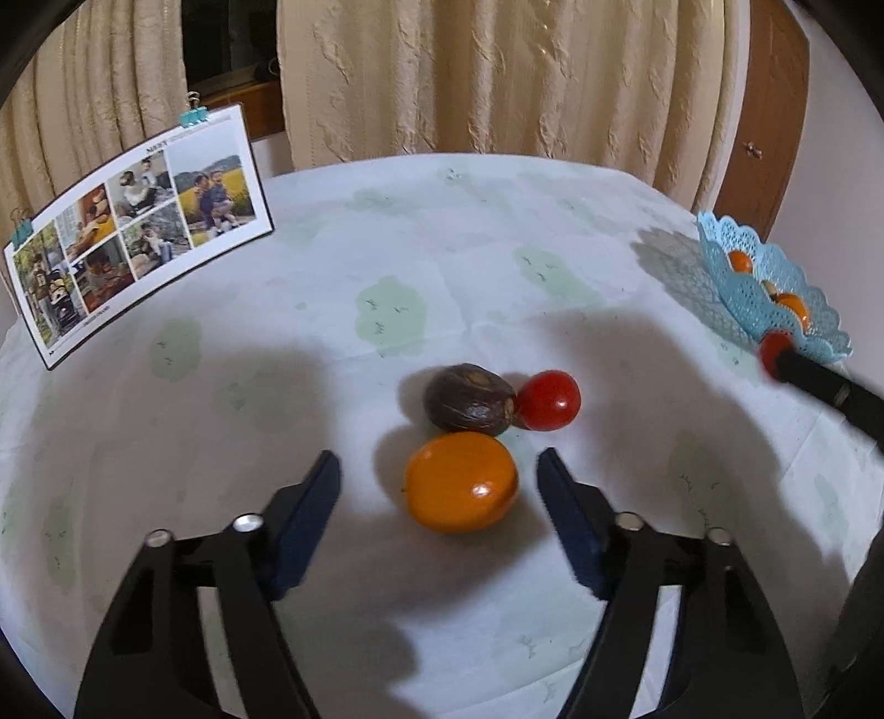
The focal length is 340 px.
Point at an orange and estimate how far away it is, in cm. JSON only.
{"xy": [462, 480], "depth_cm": 10.6}
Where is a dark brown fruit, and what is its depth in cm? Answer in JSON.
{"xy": [464, 397], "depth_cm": 13.0}
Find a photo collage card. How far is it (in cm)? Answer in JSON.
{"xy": [182, 198], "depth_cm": 21.2}
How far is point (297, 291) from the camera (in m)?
0.218
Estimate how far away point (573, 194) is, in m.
0.361
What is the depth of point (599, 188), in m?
0.395
